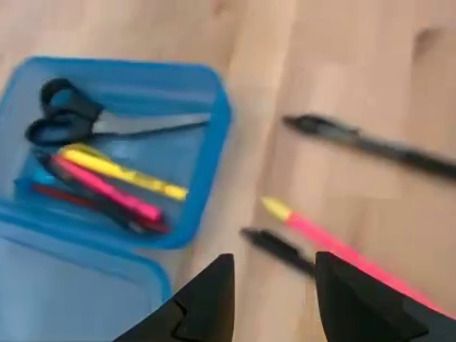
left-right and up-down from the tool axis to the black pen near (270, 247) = right 11 mm; down 53 mm
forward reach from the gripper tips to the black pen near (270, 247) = 114 mm
